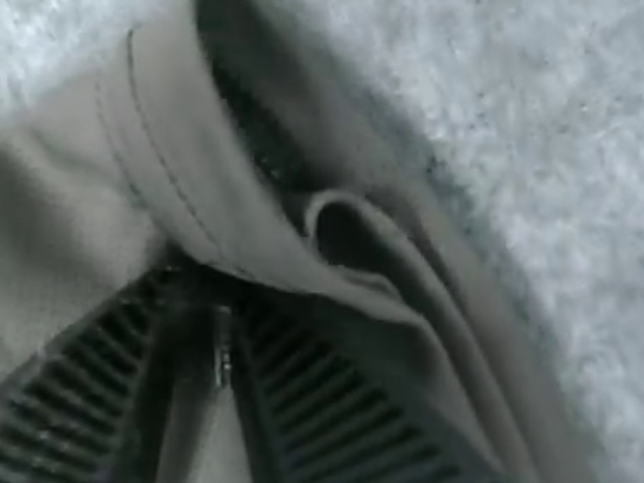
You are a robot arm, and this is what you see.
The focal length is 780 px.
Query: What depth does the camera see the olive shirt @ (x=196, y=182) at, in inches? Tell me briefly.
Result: The z-distance from the camera to the olive shirt @ (x=196, y=182) is 4.3in.
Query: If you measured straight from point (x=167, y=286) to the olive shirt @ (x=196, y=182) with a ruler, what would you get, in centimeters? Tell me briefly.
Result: The 3D distance between point (x=167, y=286) and the olive shirt @ (x=196, y=182) comes to 1.6cm.
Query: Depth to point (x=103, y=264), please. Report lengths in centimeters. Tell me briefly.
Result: The estimated depth of point (x=103, y=264) from the camera is 11.9cm.
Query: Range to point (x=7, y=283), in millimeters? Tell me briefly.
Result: Point (x=7, y=283) appears at a camera distance of 122mm.
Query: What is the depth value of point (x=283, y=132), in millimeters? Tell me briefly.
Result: The distance between the lens and point (x=283, y=132) is 114mm.
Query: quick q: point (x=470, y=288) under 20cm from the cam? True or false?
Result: true
